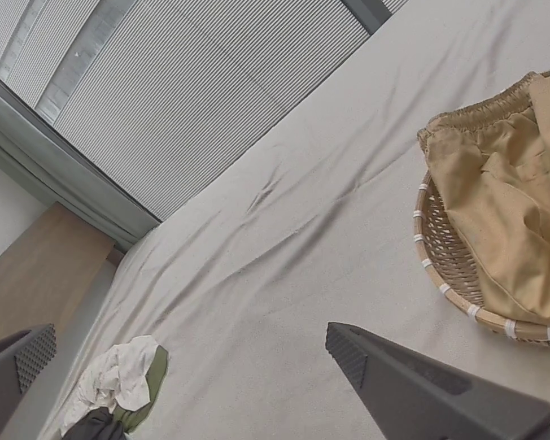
Q1. Tell me which of point (118, 229) and point (263, 3) sits nearer to the lens.
A1. point (263, 3)

Q2. How far off is point (370, 255) from whoever took this picture?
A2. 41cm

Q3. Need depth of point (68, 43) from the camera.
A3. 95cm

Q4. How far off is point (370, 255) from point (68, 43)?
A4. 144cm

